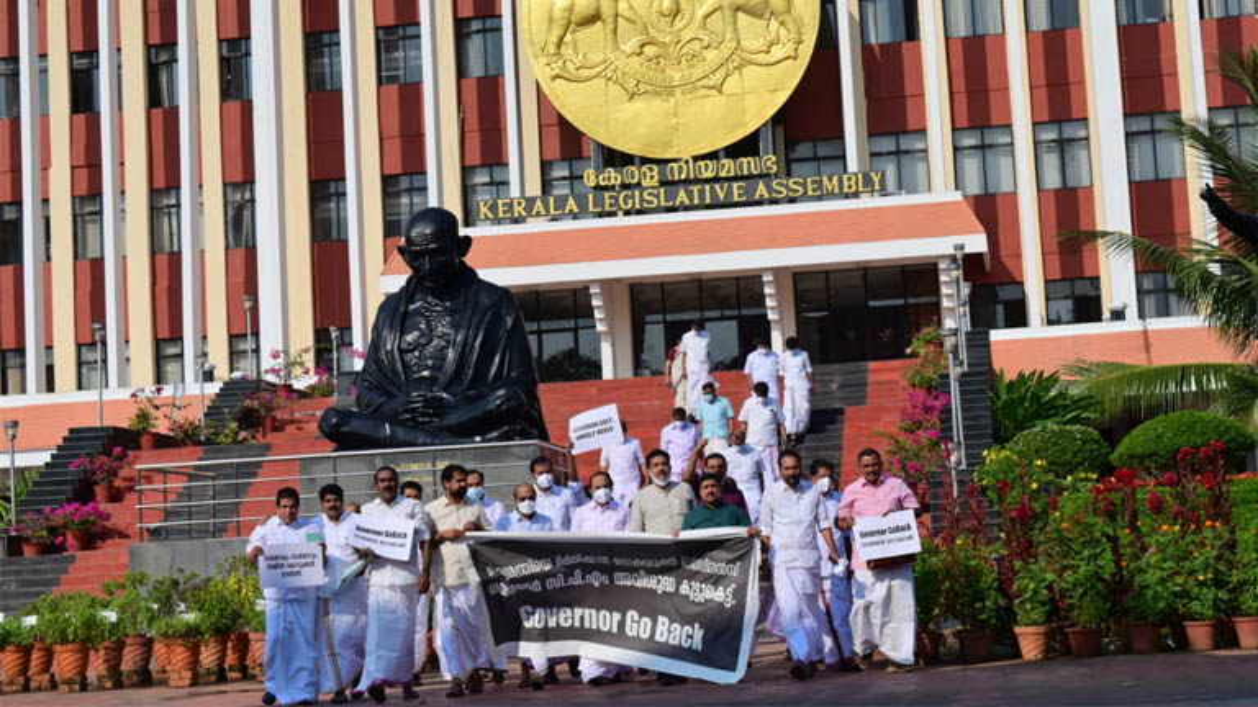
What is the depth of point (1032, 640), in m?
13.047
